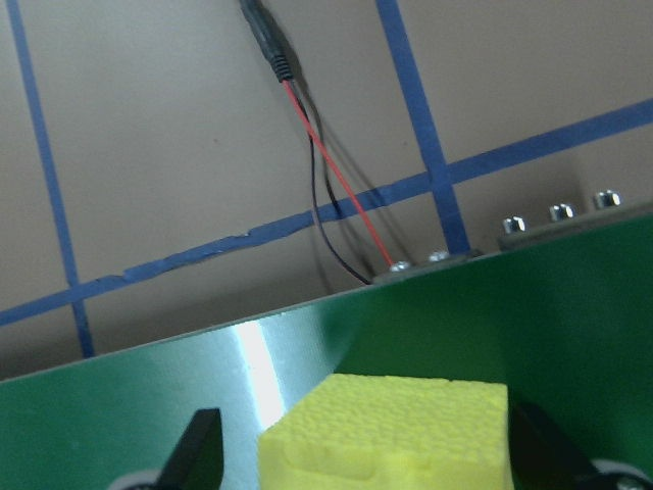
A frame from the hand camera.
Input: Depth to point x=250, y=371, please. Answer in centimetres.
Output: 18.4 cm
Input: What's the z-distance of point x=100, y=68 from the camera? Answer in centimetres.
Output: 29.6 cm
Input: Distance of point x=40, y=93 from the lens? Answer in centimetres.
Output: 31.3 cm
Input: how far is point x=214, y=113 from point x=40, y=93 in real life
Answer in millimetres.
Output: 138 mm
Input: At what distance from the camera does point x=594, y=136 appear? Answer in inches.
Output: 8.1 in
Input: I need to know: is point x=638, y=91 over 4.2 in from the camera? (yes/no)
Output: yes
